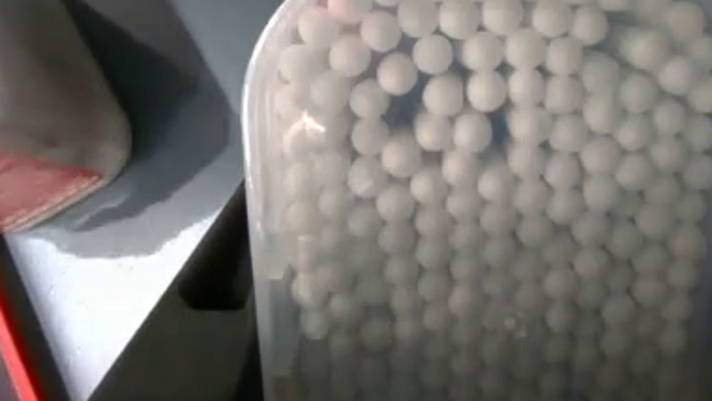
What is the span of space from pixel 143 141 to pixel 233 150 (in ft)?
0.094

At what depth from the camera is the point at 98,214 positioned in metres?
0.202

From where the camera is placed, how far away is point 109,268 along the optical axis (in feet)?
0.660

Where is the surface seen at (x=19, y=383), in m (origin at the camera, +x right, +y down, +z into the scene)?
(-0.098, 0.053, 0.198)

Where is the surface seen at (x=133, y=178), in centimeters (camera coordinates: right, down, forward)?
(-6.9, -0.7, 20.2)

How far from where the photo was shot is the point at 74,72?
0.591 ft

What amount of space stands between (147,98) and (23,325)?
77 mm

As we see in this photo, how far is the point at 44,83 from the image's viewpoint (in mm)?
155

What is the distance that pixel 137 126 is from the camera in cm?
20.5

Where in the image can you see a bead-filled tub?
(518, 190)

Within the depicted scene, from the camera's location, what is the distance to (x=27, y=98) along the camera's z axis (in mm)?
145

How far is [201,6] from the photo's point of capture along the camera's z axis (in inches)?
8.24

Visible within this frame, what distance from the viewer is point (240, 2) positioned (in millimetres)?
209

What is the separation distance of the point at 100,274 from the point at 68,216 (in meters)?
0.020
